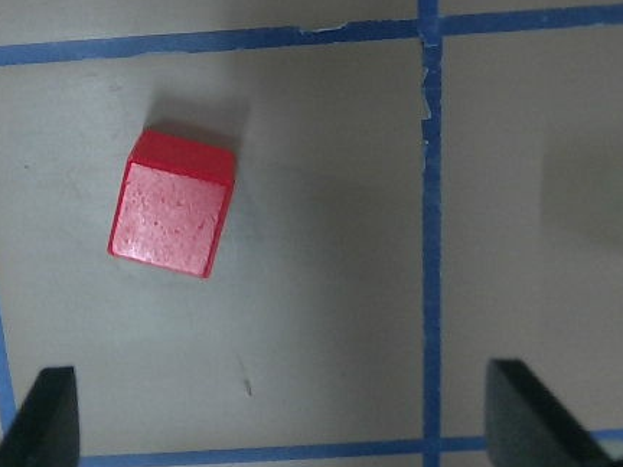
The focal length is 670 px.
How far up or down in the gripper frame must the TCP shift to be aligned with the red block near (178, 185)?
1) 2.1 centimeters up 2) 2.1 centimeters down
1)

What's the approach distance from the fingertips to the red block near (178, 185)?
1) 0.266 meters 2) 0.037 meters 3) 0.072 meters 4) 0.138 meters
4)

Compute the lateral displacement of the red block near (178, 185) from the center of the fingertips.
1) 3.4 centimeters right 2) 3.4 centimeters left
2)

